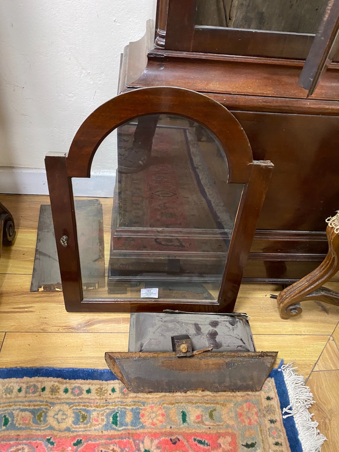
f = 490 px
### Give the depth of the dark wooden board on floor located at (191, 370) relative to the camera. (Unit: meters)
1.191m.

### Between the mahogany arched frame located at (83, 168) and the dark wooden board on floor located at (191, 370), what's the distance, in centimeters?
Close to 54.8cm.

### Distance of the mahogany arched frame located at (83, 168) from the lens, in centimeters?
107.2cm or so.

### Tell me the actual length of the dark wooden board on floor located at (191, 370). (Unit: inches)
Around 15.1in long.

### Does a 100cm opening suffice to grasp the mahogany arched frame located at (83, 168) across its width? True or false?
true

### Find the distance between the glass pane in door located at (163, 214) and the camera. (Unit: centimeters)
Looks like 123.4cm.

